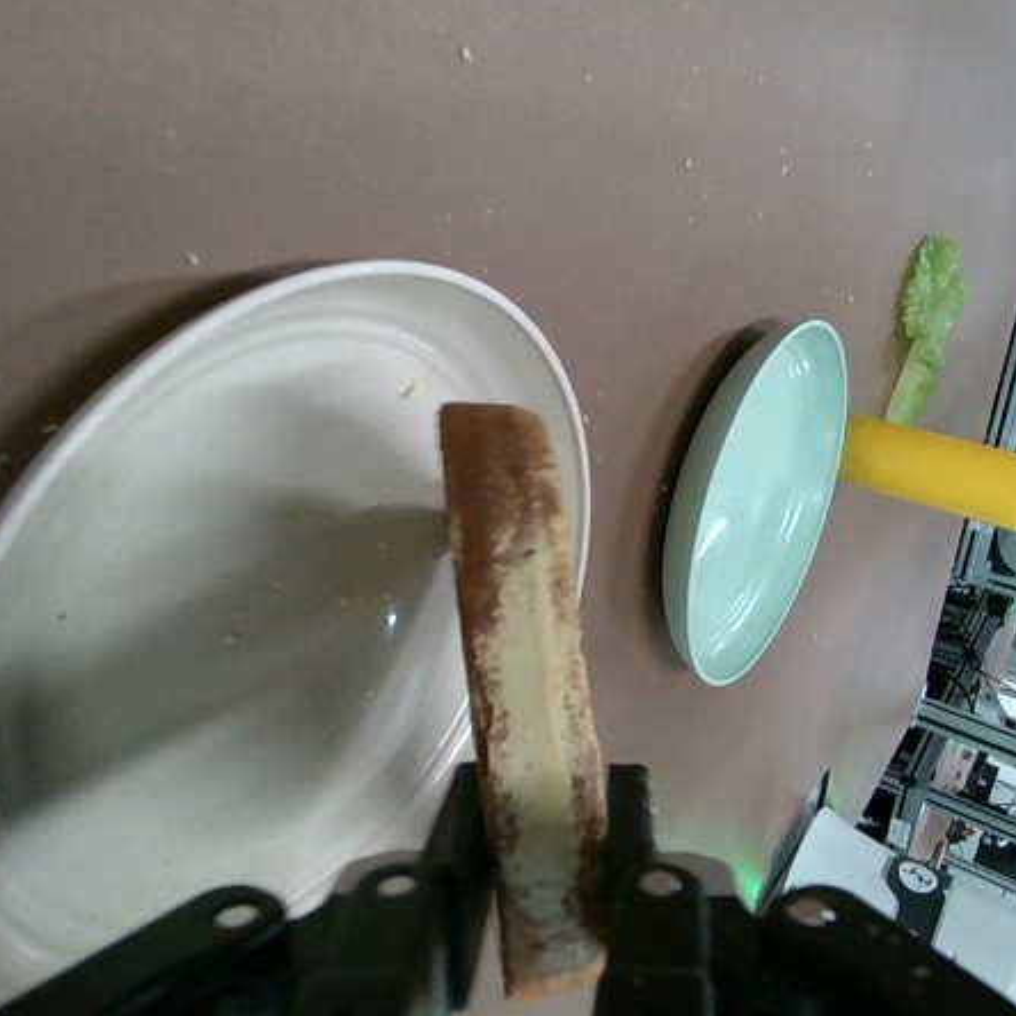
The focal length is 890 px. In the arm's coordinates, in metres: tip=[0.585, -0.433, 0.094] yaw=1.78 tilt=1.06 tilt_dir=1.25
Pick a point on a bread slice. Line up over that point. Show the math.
Bread slice: pixel (543, 776)
Spot straight below the gripper: (222, 636)
Offset right in the picture ≈ -0.010 m, ignoring height (the point only appears right of the landing spot because of the viewpoint)
Offset up in the picture ≈ 0.022 m, ignoring height (the point only appears below the landing spot because of the viewpoint)
Picture right, in the arm's axes = (cos(yaw), sin(yaw)) = (cos(1.78), sin(1.78)) = (-0.208, 0.978)
Picture up, in the arm's axes = (-sin(yaw), cos(yaw)) = (-0.978, -0.208)
Move = offset right × picture right + offset up × picture up = -0.010 × (-0.208, 0.978) + 0.022 × (-0.978, -0.208) = (-0.019, -0.014) m
New position = tip + move = (0.585, -0.433) + (-0.019, -0.014) = (0.566, -0.447) m
Length of the move = √((-0.019)² + (-0.014)²) = 0.024 m
Lined up before moving (within 0.02 m)? 0.024 ≥ 0.02, so no
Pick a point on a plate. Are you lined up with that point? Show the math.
Plate: pixel (193, 685)
Spot straight below the gripper: (222, 636)
Offset right in the picture ≈ -0.011 m
Offset up in the picture ≈ -0.007 m
Picture right, in the arm's axes = (cos(yaw), sin(yaw)) = (cos(1.78), sin(1.78)) = (-0.208, 0.978)
Picture up, in the arm's axes = (-sin(yaw), cos(yaw)) = (-0.978, -0.208)
Move = offset right × picture right + offset up × picture up = -0.011 × (-0.208, 0.978) + (-0.007) × (-0.978, -0.208) = (0.009, -0.009) m
New position = tip + move = (0.585, -0.433) + (0.009, -0.009) = (0.594, -0.442) m
Length of the move = √(0.009² + (-0.009)²) = 0.013 m
Lined up (within 0.02 m)? 0.013 < 0.02, so yes
